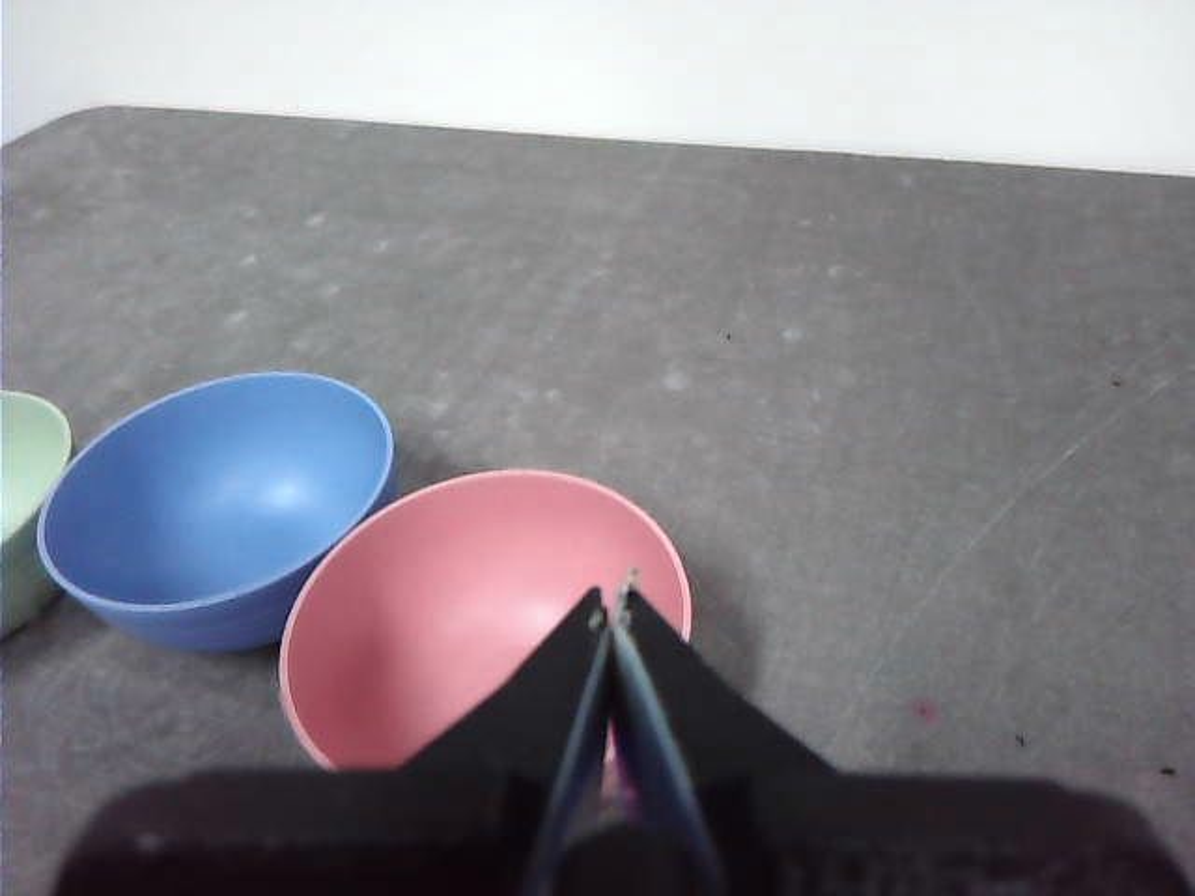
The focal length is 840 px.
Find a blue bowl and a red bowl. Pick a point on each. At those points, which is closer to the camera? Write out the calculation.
Blue bowl: pixel (215, 493), depth ≈ 43.4 cm
Red bowl: pixel (458, 626), depth ≈ 37.3 cm
Depths: 37.3 < 43.4
Answer: red bowl
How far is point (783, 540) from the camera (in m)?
0.420
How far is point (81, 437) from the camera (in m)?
0.511
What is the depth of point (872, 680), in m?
0.360
